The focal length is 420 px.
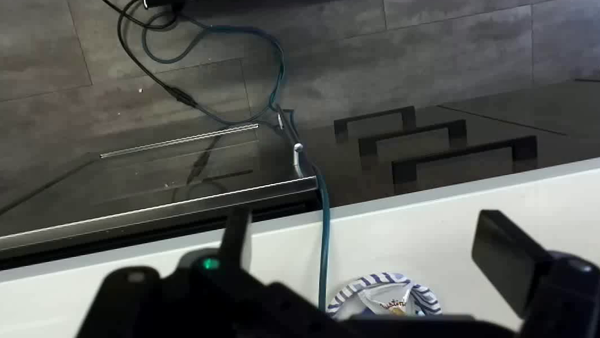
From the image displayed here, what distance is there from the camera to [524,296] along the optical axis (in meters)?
0.130

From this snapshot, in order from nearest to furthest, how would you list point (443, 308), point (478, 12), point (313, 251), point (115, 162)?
point (313, 251)
point (443, 308)
point (115, 162)
point (478, 12)

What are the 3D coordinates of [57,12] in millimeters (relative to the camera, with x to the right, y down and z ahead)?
(-711, -457, 1206)

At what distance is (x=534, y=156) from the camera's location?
631 millimetres

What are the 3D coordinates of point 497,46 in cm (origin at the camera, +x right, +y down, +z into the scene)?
(60.5, -37.5, 131.6)

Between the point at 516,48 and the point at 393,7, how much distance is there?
1.335ft

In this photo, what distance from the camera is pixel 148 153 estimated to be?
43.85 inches

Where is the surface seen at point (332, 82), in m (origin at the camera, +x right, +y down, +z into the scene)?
(0.100, -0.269, 1.304)

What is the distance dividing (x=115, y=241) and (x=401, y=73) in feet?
3.395

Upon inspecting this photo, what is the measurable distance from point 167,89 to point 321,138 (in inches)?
20.97

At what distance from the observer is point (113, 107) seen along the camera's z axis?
127.8 centimetres

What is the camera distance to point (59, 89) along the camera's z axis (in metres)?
1.256

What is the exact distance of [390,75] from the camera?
1.313m

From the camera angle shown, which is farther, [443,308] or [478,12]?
[478,12]

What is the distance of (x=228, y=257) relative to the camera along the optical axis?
0.122 m

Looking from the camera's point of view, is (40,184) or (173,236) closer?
(173,236)

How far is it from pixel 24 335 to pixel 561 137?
845mm

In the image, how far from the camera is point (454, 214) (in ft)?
1.693

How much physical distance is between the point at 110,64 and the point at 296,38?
22.45 inches

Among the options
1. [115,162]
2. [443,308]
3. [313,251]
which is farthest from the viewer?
[115,162]

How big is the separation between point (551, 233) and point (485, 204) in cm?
9.9

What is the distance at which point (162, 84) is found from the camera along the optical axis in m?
1.273
